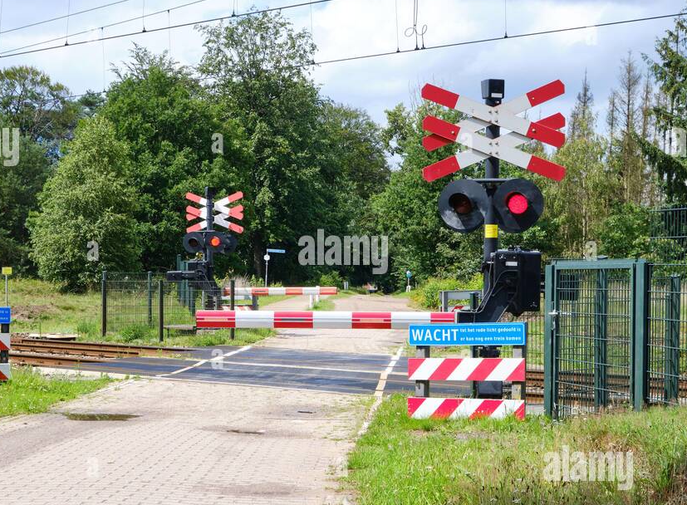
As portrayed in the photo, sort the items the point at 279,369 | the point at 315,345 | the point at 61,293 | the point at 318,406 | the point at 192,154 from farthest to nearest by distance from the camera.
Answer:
the point at 192,154
the point at 61,293
the point at 315,345
the point at 279,369
the point at 318,406

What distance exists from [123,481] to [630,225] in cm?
4409

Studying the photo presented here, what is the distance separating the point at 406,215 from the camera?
55.5m

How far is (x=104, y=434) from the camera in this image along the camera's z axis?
11.4m

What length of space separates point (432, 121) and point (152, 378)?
9079 mm

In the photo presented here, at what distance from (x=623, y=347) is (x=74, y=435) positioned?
21.8ft

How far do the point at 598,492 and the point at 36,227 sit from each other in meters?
52.0

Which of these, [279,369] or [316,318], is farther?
[279,369]

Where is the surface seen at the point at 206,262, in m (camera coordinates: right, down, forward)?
(-4.13, 0.32, 27.87)

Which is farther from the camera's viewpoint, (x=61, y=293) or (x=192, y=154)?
(x=192, y=154)

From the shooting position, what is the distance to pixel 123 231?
50835mm

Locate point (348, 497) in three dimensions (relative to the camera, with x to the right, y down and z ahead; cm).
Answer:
(4, 219, 821)

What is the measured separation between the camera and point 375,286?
7570cm

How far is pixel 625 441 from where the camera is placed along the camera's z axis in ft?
26.2

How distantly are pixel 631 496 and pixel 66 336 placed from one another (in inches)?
863

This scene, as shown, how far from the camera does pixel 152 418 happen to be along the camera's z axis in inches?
515

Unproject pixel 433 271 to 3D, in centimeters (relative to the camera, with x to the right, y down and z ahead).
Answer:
(542, 114, 5591)

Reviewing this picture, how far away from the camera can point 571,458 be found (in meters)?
7.73

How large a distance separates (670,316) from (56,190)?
46.3 meters

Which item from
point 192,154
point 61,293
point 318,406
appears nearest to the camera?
point 318,406

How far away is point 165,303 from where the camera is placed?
27.8m

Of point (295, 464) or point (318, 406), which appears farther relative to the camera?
point (318, 406)

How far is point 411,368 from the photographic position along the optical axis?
1163cm
